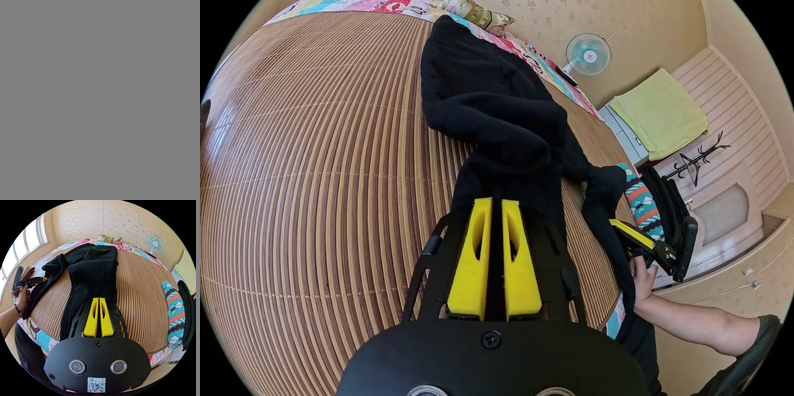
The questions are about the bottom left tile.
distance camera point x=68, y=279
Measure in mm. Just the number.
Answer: 266
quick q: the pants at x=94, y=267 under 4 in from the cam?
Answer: no
